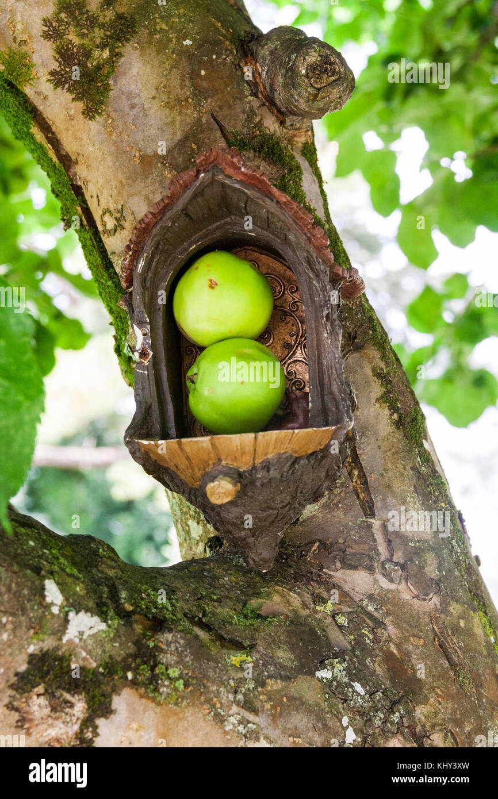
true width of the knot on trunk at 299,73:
59 millimeters
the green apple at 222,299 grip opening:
69 millimeters
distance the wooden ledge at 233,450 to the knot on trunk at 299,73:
261 millimeters
